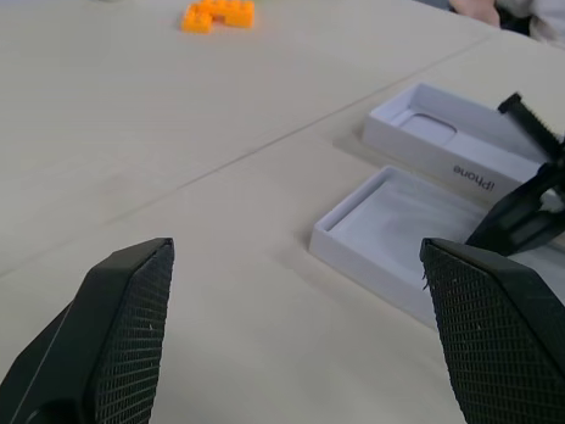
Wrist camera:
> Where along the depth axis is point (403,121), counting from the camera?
About 0.396 m
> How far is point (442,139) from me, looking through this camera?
About 0.384 m
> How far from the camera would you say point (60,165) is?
About 0.298 m
